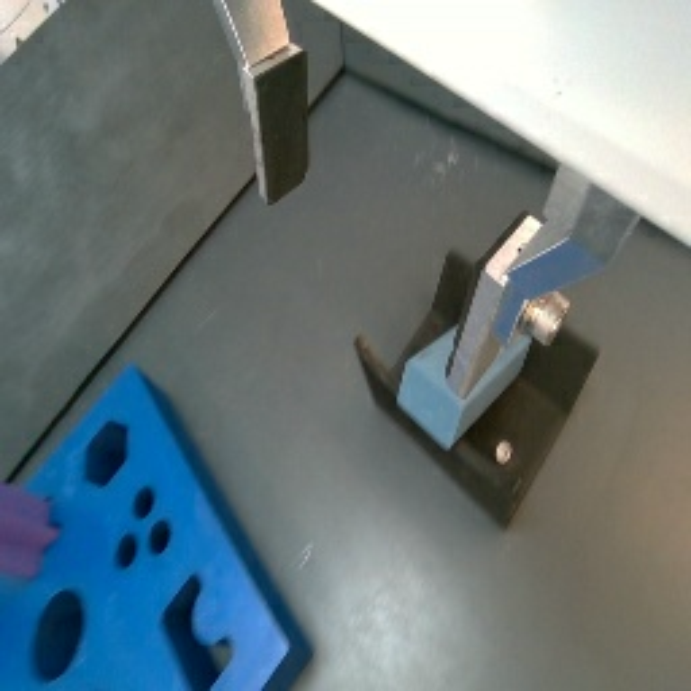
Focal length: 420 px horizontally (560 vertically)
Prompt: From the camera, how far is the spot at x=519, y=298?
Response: 104 millimetres

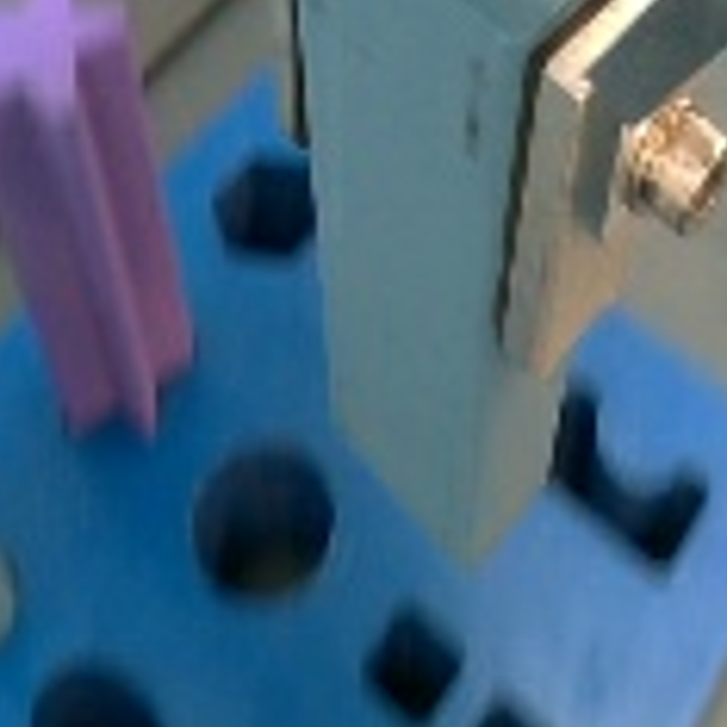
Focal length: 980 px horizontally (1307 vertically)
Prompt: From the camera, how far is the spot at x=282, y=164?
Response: 362 millimetres

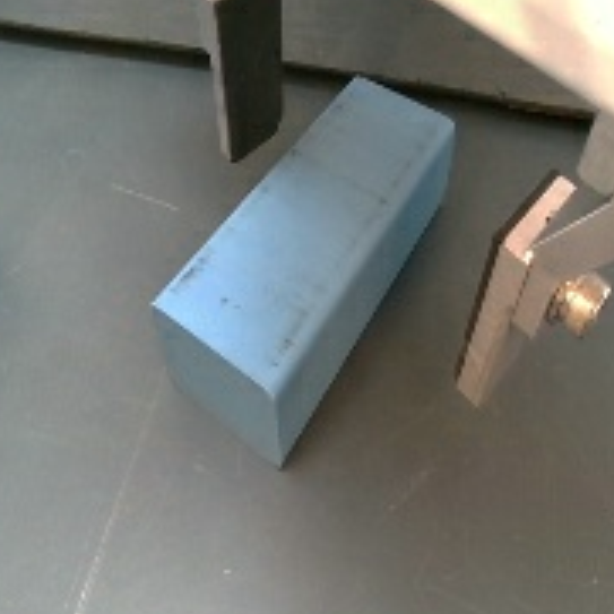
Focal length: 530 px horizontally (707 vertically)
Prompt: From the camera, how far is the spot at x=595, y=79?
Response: 69 millimetres

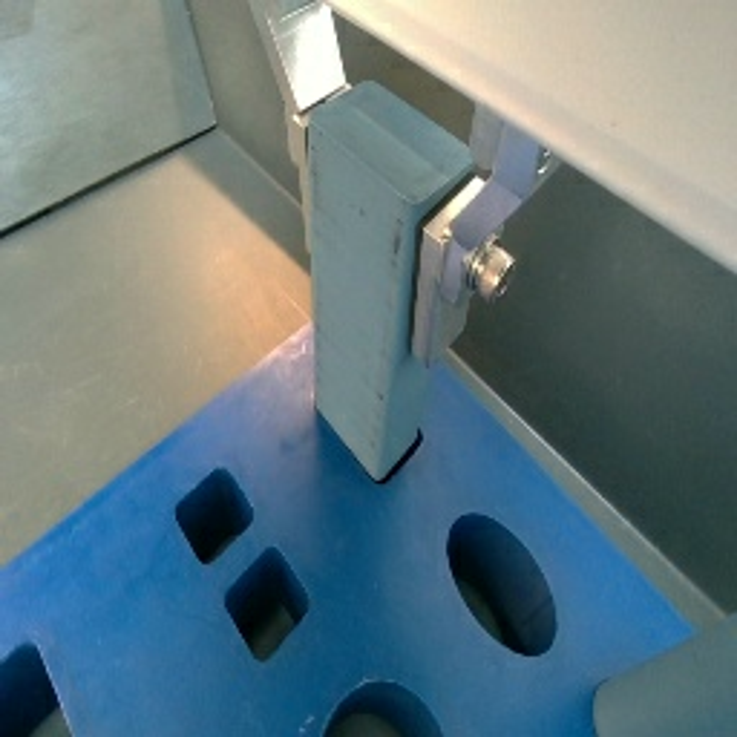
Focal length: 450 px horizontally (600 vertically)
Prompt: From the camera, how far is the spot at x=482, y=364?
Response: 275 millimetres

